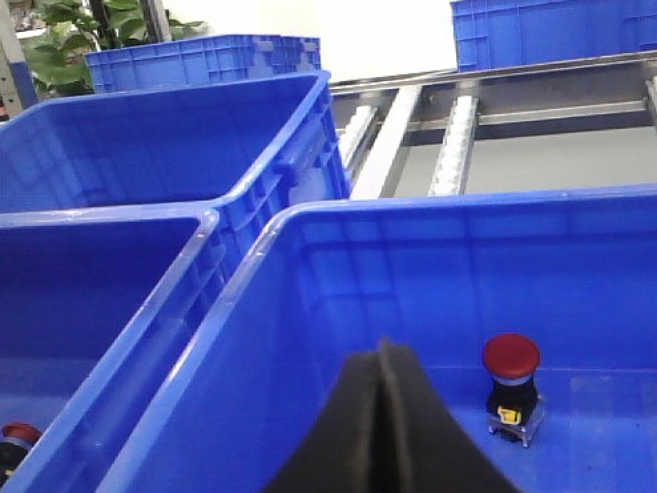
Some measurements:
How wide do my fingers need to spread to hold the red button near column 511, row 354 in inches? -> 1.4 inches
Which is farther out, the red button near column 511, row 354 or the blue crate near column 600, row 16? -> The blue crate
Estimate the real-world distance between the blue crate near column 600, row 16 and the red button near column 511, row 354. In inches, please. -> 41.6 inches
